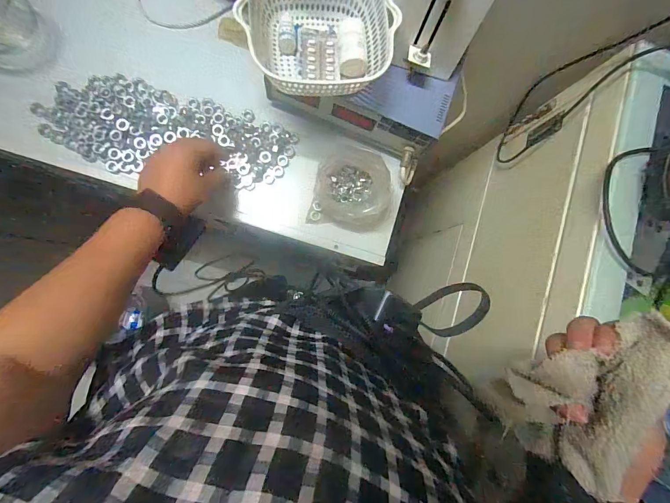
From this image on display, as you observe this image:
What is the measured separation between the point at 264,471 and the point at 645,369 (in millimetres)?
217

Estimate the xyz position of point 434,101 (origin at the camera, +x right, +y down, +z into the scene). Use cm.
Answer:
(13.9, -20.9, 48.0)

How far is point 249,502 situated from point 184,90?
61.0 centimetres

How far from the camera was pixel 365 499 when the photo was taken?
0.169 metres

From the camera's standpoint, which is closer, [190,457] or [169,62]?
[190,457]

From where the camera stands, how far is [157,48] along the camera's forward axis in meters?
0.555

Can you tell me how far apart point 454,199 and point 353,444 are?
2.666ft

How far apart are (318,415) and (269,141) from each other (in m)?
0.436

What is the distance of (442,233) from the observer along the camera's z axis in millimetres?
921

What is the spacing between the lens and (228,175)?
507 millimetres

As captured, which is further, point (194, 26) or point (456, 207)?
point (456, 207)

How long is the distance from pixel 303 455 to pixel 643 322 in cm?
22.2

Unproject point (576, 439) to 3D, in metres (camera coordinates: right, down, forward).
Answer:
(0.164, 0.127, 0.233)

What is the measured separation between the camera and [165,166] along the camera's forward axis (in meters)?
0.385

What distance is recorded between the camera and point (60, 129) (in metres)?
0.500

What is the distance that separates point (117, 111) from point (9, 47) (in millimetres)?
170

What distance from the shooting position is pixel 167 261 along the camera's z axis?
411 mm

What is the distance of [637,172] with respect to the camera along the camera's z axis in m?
0.435

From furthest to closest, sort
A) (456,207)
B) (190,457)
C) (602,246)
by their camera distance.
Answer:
1. (456,207)
2. (602,246)
3. (190,457)

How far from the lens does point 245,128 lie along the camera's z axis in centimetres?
52.7

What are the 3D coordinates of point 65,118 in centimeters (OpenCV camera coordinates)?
(-39.1, -19.3, 49.9)

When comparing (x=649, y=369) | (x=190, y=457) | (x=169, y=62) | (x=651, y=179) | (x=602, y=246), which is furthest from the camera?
(x=169, y=62)

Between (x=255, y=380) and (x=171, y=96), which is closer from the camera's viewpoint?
(x=255, y=380)
